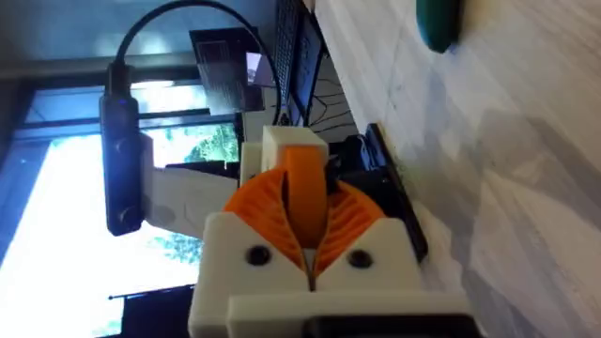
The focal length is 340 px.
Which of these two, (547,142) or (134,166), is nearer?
(547,142)

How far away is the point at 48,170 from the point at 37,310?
1.242 m

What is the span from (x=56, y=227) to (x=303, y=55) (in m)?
2.937

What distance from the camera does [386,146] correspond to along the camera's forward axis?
464 millimetres

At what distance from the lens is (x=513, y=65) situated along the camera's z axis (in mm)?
230

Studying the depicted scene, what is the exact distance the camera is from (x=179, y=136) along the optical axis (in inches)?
136.78

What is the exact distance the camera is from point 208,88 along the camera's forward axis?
2.067 meters

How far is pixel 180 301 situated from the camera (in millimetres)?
1835

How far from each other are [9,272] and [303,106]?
2.939 m

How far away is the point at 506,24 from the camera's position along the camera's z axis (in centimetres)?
23.2

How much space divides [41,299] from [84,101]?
5.685 ft

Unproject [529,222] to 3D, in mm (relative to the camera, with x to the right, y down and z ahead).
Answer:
(152, 40, 232)

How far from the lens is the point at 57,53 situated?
296.0cm

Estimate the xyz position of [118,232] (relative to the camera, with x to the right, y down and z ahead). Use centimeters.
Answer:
(-16.4, 6.0, 30.3)

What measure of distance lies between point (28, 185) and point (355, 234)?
378.8 centimetres

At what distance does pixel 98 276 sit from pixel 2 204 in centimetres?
106.9

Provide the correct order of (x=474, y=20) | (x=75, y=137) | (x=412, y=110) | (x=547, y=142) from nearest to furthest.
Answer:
(x=547, y=142) < (x=474, y=20) < (x=412, y=110) < (x=75, y=137)

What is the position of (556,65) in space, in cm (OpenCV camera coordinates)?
(14.5, -5.7, 19.8)

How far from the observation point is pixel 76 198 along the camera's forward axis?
305.8 cm

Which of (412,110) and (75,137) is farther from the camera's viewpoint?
(75,137)

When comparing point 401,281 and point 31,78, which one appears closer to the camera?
point 401,281

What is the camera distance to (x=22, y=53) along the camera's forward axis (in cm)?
289.4

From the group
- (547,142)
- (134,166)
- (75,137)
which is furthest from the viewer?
(75,137)
